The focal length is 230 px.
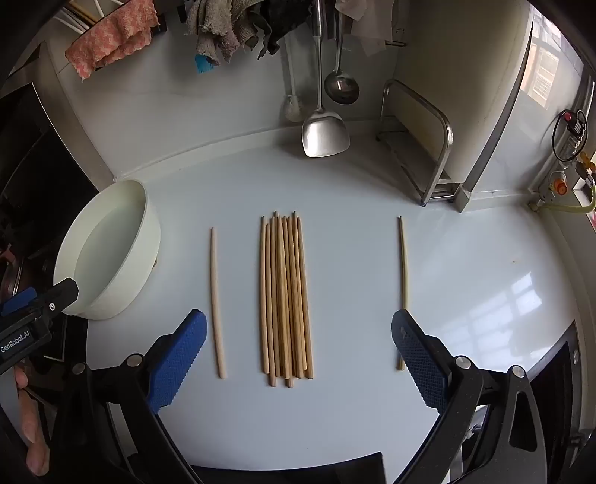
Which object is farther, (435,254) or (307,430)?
(435,254)

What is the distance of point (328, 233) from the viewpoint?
1.125 ft

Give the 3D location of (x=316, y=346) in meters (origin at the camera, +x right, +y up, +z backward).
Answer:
(0.020, -0.115, -0.262)

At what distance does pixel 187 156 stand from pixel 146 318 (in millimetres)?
356

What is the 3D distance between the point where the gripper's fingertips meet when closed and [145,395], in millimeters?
95

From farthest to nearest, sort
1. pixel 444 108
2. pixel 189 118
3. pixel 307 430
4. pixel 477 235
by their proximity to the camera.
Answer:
1. pixel 189 118
2. pixel 477 235
3. pixel 444 108
4. pixel 307 430

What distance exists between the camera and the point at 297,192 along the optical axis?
1.278 feet

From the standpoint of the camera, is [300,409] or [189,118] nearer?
[300,409]

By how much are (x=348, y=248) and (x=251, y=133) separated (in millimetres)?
327

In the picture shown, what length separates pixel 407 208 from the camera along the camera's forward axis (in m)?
0.36

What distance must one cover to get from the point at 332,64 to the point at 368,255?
1.218 ft

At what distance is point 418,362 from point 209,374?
264 mm

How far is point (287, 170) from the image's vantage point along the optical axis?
0.42 m

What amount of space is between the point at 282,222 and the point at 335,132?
20.7 centimetres

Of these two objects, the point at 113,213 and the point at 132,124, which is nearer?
the point at 132,124

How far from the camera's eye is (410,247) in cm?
32.0

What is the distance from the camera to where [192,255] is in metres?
0.34

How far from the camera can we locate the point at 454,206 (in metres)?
0.36

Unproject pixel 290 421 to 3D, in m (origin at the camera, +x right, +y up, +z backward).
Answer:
(-0.011, -0.200, -0.216)

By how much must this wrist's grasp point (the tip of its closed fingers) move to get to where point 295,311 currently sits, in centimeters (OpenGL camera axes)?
(-0.6, -3.8, -14.8)

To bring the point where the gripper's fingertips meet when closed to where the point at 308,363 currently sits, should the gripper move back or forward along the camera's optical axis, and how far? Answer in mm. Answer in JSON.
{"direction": "forward", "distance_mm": 120}

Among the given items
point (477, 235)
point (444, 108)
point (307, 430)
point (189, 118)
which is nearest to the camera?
point (307, 430)

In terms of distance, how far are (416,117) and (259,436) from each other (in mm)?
555

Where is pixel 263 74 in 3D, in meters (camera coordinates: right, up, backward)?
(-0.070, 0.337, -0.333)

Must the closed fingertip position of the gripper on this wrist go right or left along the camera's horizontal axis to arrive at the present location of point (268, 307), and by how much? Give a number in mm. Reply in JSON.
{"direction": "left", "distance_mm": 42}

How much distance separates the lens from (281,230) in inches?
13.51

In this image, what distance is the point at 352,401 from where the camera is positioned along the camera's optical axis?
0.22 m
